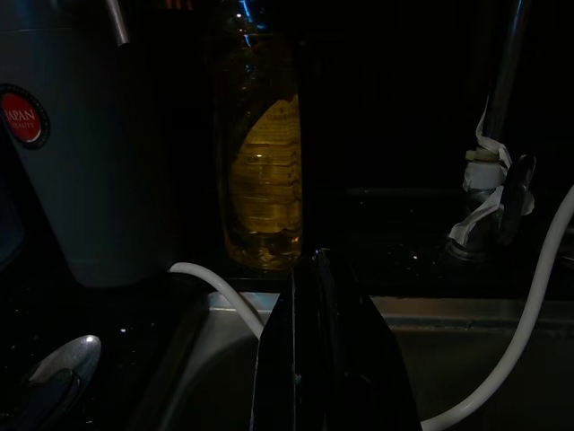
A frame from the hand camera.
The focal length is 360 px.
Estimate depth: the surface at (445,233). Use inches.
approx. 14.9 inches

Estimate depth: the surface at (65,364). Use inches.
approx. 9.0 inches

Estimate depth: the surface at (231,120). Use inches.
approx. 12.3 inches

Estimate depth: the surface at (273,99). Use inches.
approx. 11.6 inches

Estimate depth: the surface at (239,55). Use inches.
approx. 11.0 inches

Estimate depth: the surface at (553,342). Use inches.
approx. 11.8 inches

